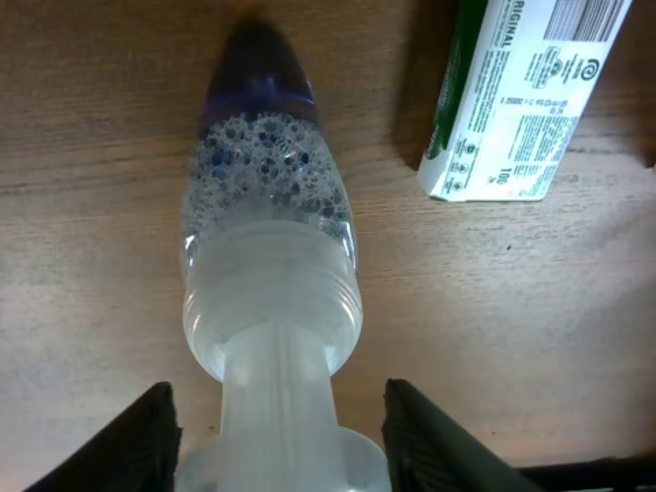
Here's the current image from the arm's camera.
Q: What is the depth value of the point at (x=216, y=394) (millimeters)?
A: 309 mm.
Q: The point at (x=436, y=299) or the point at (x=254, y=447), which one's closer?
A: The point at (x=254, y=447).
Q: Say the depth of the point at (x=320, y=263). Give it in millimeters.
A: 99 mm.
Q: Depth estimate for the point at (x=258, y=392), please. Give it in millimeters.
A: 79 mm.
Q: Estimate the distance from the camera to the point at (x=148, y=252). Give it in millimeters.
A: 231 mm.
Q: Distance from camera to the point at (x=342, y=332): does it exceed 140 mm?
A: No.
